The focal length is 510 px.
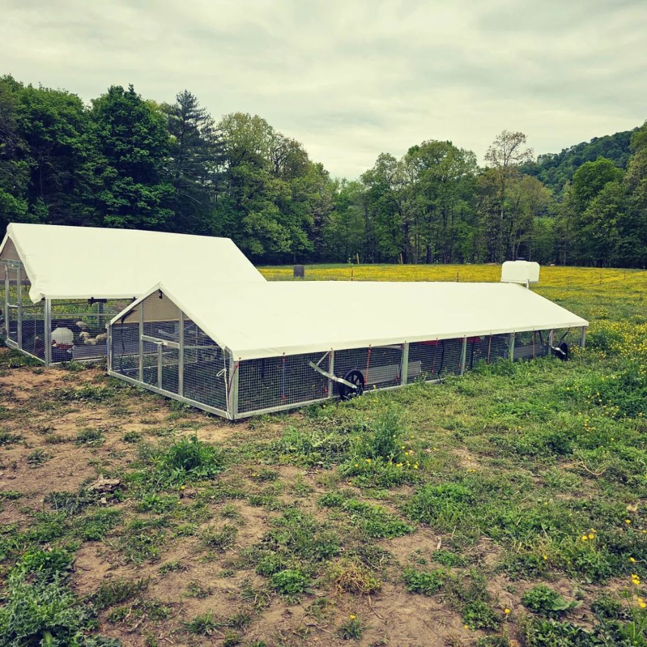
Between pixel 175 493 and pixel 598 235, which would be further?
pixel 598 235

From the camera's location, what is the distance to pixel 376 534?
4867 mm

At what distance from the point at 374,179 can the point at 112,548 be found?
59.4 meters

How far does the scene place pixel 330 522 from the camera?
199 inches

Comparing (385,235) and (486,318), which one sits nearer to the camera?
(486,318)

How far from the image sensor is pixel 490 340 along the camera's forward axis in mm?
13008

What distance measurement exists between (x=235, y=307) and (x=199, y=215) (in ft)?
128

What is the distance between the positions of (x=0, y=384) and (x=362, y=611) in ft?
31.6

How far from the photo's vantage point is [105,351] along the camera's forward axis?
1317 cm

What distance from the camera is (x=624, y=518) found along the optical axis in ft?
17.3

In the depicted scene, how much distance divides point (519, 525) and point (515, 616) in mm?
1368

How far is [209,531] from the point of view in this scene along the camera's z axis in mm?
4812

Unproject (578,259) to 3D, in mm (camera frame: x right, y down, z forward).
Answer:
(27114, -6856, 54375)

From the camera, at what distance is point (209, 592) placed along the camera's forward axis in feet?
13.0

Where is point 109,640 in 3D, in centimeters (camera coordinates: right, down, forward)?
(-141, 209, 337)

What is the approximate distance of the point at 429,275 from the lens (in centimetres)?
3516

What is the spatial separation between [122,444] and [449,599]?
16.5 feet

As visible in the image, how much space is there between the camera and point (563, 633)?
141 inches

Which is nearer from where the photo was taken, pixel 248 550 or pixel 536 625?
pixel 536 625

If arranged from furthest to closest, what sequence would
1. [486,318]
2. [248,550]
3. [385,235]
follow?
[385,235] > [486,318] > [248,550]

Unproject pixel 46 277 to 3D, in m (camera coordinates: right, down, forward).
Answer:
(-6.79, -1.12, 12.54)

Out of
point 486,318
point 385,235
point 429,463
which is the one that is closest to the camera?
point 429,463

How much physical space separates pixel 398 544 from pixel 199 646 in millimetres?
2038
